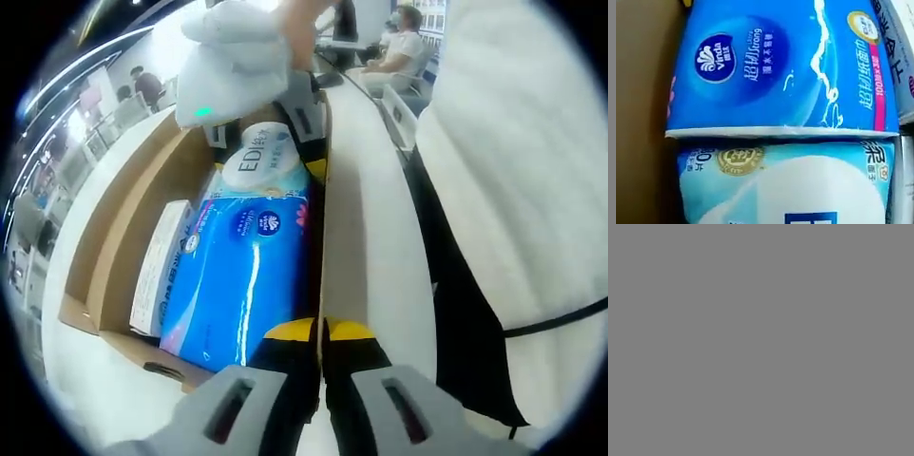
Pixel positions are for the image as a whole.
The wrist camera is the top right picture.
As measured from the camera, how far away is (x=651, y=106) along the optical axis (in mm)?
82

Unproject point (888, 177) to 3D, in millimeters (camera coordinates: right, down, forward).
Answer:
(49, 24, 63)

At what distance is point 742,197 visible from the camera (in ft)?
0.20

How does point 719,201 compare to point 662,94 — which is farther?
point 662,94

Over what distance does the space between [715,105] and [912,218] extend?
0.361 ft

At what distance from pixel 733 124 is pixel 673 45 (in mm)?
70

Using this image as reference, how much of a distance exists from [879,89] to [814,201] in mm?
48

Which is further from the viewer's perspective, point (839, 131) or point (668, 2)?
point (668, 2)

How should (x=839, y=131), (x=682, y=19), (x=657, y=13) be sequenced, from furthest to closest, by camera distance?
(x=682, y=19) > (x=657, y=13) > (x=839, y=131)

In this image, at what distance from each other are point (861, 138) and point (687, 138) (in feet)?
0.22

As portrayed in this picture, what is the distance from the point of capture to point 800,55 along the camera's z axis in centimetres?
6.7

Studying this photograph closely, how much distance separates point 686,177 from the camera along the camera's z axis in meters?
0.07

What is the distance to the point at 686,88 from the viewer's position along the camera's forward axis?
0.07 m

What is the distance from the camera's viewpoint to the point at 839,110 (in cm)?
6.3

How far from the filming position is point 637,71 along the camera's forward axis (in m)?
0.07

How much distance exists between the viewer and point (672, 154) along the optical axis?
0.308 ft

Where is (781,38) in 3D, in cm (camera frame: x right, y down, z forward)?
(0.6, -2.7, 6.9)
